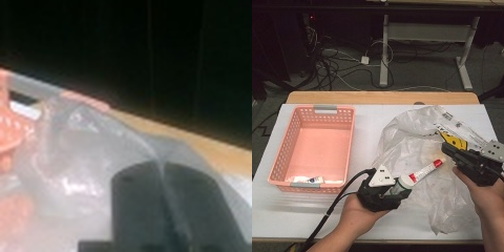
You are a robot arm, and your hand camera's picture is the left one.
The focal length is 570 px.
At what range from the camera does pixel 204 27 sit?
1844mm

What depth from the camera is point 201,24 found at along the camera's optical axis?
1.832 meters

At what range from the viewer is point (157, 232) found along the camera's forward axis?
8.6cm

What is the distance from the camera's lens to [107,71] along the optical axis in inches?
62.23

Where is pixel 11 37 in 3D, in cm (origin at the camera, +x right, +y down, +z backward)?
(-27.1, -20.5, -136.3)

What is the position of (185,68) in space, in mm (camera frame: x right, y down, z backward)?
(186, -174, -1808)

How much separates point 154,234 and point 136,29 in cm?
155.7

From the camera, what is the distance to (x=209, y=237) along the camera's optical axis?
0.083 metres

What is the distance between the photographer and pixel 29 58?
1.415 meters

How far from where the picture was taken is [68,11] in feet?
4.828

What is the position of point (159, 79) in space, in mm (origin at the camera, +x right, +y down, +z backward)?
(100, -136, -1731)

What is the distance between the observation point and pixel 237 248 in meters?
0.080

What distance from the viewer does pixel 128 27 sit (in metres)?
1.595
